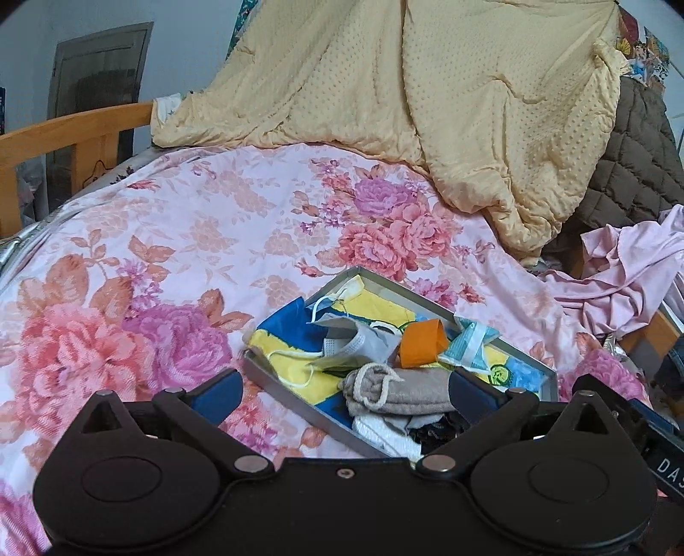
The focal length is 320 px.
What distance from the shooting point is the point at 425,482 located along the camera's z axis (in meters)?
0.055

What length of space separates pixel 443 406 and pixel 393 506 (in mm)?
241

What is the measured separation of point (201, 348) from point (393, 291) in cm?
28.6

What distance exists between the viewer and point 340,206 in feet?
1.984

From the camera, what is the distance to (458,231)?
0.638 metres

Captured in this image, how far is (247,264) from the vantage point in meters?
0.437

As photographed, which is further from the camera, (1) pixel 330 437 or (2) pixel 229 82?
(2) pixel 229 82

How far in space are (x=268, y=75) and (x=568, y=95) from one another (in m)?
0.861

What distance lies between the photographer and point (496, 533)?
0.038 m

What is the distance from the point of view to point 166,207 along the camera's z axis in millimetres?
383

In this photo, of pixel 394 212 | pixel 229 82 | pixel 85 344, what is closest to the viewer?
pixel 85 344

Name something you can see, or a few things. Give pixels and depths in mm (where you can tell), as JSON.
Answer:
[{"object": "beige drawstring pouch", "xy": [402, 391], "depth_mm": 279}, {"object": "light blue packet", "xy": [470, 347], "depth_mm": 381}, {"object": "orange band", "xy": [421, 342]}, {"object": "floral bedspread", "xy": [193, 240], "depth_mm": 399}, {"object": "grey metal tray", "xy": [274, 381], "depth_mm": 288}, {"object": "wooden bed rail", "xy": [64, 141]}]

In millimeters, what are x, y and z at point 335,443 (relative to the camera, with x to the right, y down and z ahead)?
(-10, 140, 280)

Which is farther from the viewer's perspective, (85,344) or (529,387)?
(529,387)

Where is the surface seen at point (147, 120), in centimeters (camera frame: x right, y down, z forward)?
(-45.0, -39.4, 53.8)

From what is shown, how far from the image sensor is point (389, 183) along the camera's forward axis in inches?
26.27

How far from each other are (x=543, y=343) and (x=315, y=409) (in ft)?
1.311

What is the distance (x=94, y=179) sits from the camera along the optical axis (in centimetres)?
45.2
